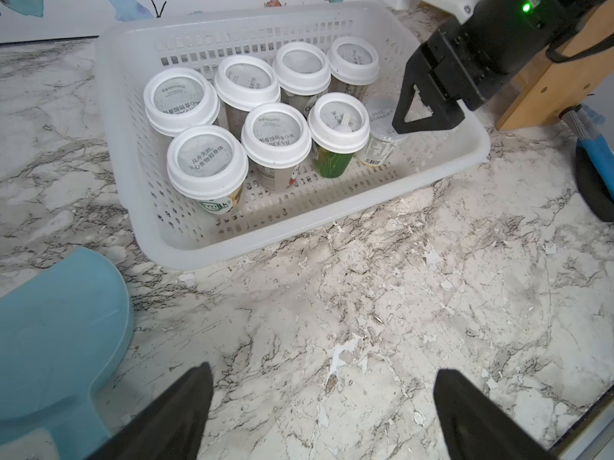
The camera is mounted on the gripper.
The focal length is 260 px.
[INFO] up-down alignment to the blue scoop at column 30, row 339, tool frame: 9.4 cm down.
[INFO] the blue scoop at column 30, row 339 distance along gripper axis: 10.4 cm.
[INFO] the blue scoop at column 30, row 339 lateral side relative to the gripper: Left.
